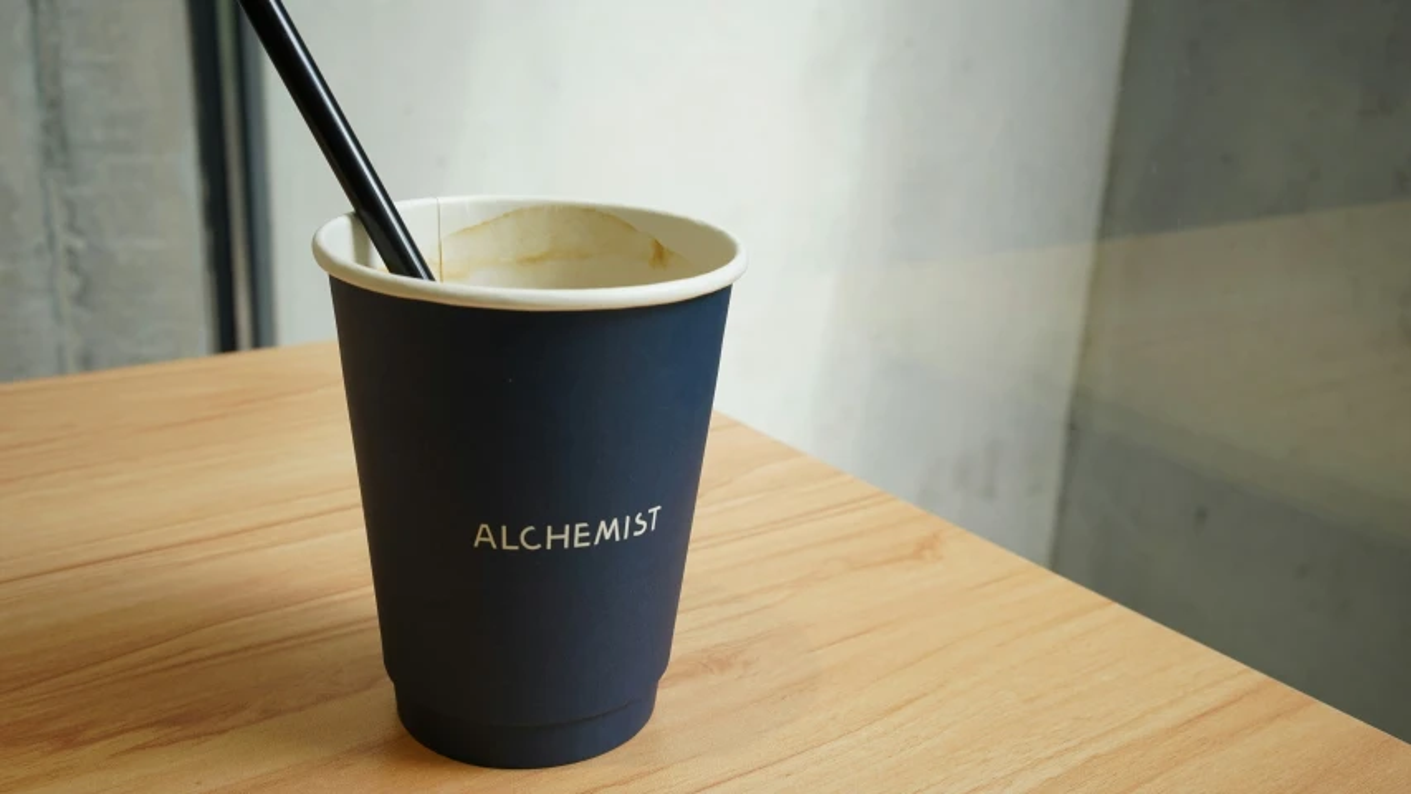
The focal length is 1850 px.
In the actual world, the spot at 40,609 is how far from the paper cup seen at 531,460 (centimeters)? Tell me briefly.
Just about 16.6 cm.
Let me know the depth of the white cup rim seen at 525,295. In centimeters, please. Answer in a sentence.
That's 37.8 cm.
Verify: the paper cup seen at 531,460 has smaller depth from the camera than the spot at 998,672. True or false?
true
i need the depth for the spot at 40,609
In centimeters, please. Tell me briefly.
Around 48.1 cm.
Does the gap between the lens and the spot at 637,644 exceed 30 cm? True or false?
true
